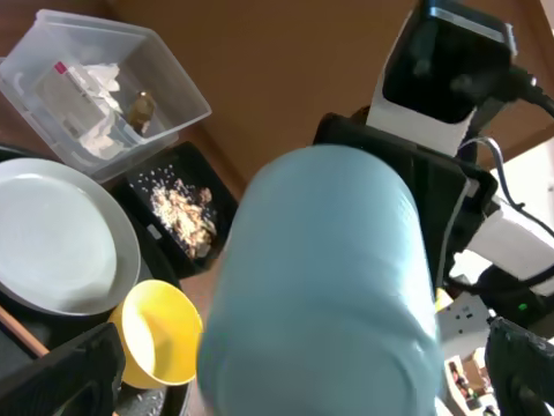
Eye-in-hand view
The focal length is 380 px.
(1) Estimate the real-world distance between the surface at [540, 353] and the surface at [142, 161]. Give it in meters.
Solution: 0.652 meters.
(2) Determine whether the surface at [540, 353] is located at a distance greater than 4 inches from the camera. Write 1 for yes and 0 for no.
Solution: 0
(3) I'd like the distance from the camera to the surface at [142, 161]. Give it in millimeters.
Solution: 650 millimeters.
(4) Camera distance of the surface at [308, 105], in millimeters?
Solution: 871 millimeters.
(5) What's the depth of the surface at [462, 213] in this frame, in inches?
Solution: 8.1 inches.
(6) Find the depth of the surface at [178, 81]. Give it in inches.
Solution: 29.2 inches.
